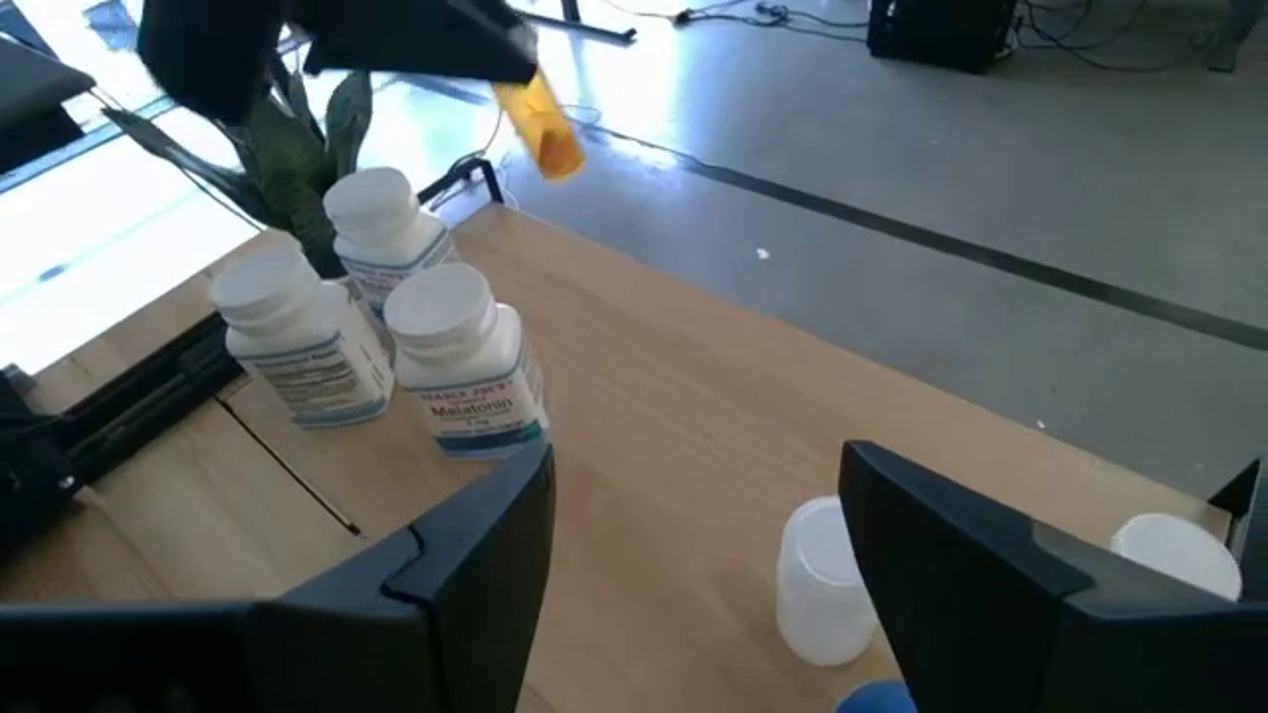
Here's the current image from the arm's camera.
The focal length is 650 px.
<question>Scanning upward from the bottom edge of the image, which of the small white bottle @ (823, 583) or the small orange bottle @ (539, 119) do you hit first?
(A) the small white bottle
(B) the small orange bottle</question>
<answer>(A)</answer>
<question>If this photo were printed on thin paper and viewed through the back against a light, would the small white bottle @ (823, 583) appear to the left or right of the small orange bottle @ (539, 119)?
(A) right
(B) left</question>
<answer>(B)</answer>
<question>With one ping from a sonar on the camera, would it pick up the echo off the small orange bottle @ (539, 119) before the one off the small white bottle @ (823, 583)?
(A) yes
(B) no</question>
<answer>(B)</answer>
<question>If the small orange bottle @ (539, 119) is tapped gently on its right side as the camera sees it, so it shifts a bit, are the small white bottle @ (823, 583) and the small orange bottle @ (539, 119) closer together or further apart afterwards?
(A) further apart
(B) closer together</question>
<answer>(A)</answer>
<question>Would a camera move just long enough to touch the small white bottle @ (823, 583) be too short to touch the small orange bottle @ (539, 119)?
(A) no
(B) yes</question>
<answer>(B)</answer>
